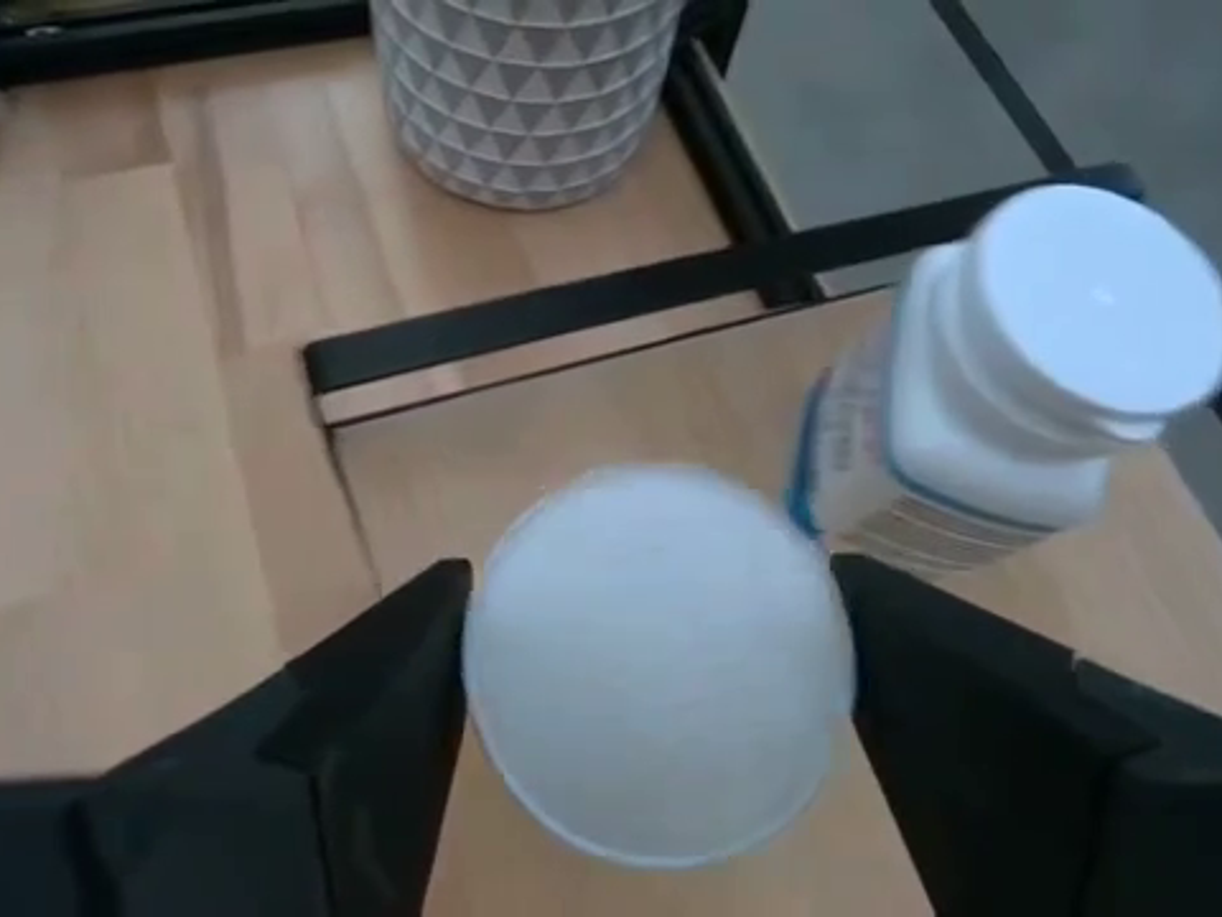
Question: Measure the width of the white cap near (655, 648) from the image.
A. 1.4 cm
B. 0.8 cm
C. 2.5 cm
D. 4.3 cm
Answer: D. 4.3 cm

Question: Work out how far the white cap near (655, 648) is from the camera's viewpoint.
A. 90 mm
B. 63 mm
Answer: A. 90 mm

